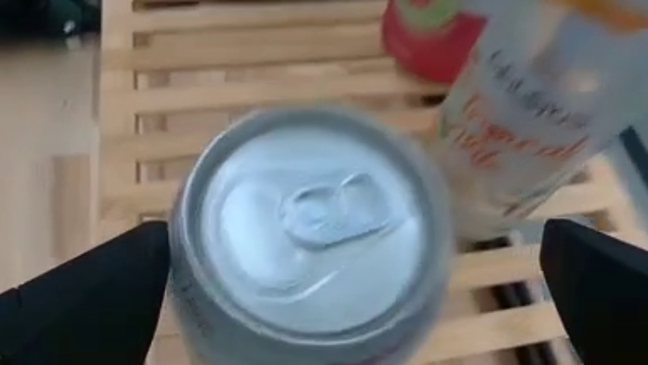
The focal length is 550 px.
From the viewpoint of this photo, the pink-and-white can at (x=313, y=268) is 11 centimetres away.
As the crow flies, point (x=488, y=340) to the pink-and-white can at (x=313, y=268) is 15 centimetres.
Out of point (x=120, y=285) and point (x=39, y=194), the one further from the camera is point (x=39, y=194).
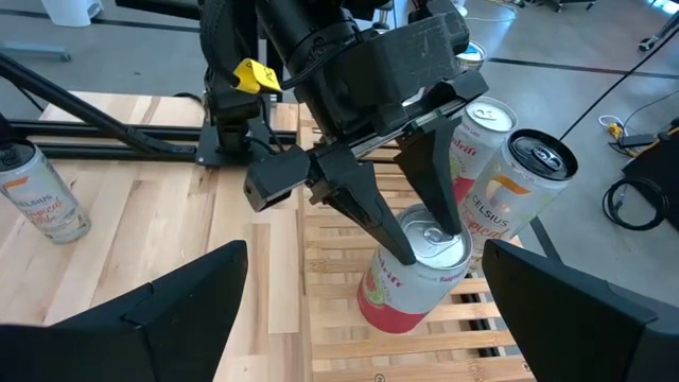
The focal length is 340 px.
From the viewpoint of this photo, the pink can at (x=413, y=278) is 23 centimetres away.
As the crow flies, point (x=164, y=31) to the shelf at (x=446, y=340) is 270 centimetres.
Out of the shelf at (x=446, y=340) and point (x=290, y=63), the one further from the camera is the shelf at (x=446, y=340).
